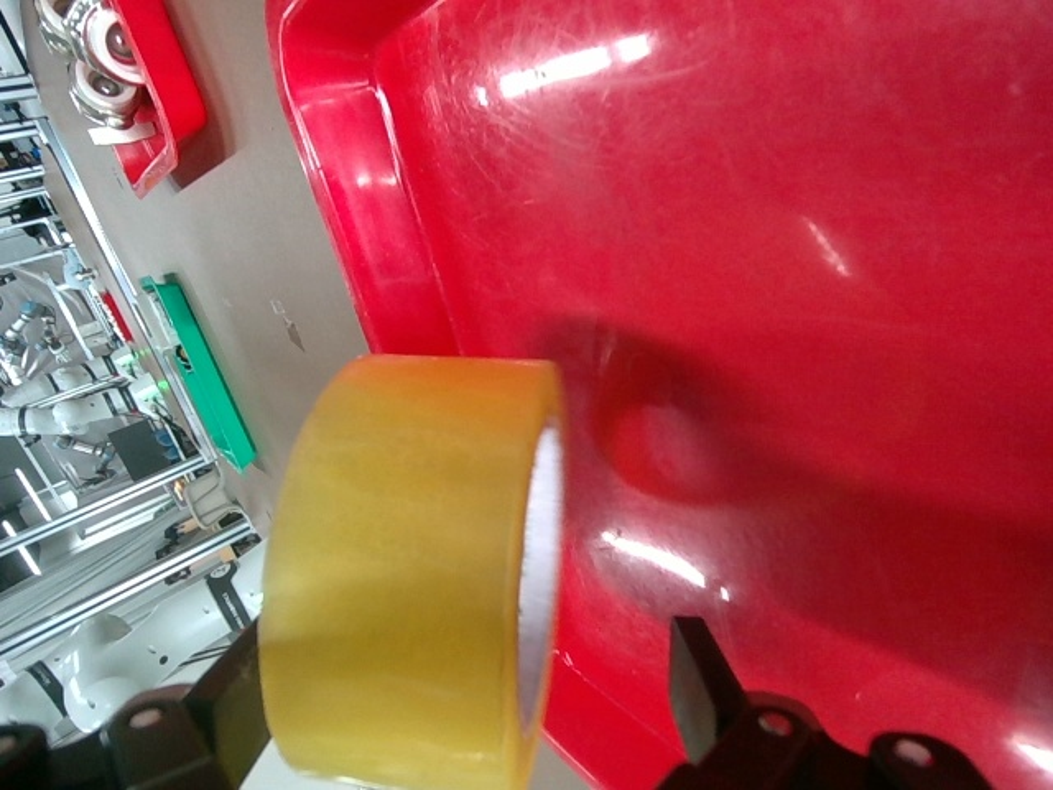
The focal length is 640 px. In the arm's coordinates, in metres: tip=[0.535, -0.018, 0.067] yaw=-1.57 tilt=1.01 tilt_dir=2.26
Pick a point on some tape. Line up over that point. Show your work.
Tape: pixel (412, 576)
Where the gripper would land: (666, 497)
Error right in the picture ≈ 0.007 m (measured parallel to the ground, though from here the point appears left of the landing spot)
Error up in the picture ≈ 0.049 m (measured parallel to the ground, though from here the point appears below the landing spot)
Picture right, in the arm's axes = (cos(yaw), sin(yaw)) = (cos(-1.57), sin(-1.57)) = (0.001, -1.000)
Picture up, in the arm's axes = (-sin(yaw), cos(yaw)) = (1.000, 0.001)
Move = error right * picture right + error up * picture up = 0.007 * (0.001, -1.000) + 0.049 * (1.000, 0.001) = (0.049, -0.007) m
Target = tip + move = (0.535, -0.018) + (0.049, -0.007) = (0.584, -0.025) m
Length of the move = sqrt(0.049^2 + (-0.007)^2) = 0.049 m
Lined up before moving (within 0.02 m)? 0.049 >= 0.02, so no
